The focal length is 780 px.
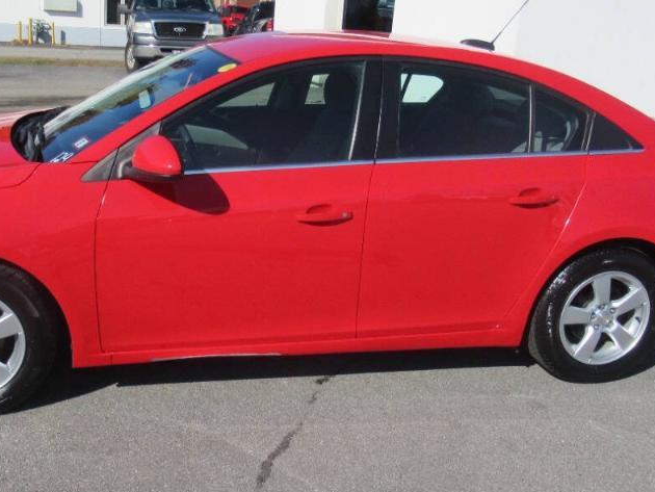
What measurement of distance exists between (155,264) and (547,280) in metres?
1.89

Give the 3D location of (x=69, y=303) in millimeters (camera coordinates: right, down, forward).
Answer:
(-1084, 241, 3192)

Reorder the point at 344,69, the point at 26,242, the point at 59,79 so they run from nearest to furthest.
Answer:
the point at 26,242, the point at 344,69, the point at 59,79

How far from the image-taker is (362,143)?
139 inches

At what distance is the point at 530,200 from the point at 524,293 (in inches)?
18.3

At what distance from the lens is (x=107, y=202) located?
124 inches

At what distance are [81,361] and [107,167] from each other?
2.80ft

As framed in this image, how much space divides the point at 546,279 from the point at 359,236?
39.7 inches

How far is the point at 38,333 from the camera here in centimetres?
319

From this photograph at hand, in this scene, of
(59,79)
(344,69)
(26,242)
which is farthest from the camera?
(59,79)

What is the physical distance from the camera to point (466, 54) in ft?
12.5

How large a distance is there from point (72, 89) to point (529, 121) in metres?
12.8

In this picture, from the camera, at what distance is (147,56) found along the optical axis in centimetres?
1701

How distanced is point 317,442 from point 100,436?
0.92 m

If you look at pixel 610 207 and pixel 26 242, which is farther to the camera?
pixel 610 207

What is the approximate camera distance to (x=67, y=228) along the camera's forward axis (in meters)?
3.10

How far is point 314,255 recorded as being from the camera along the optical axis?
3.42 metres

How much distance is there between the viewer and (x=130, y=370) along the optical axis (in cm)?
382

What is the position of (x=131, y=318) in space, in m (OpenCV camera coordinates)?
(-0.84, 0.31, 3.30)

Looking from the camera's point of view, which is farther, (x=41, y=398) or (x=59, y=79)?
(x=59, y=79)

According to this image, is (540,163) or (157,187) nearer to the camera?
(157,187)

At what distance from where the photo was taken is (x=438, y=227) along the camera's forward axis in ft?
11.7

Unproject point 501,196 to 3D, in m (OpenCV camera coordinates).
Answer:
(0.79, -0.23, 3.67)
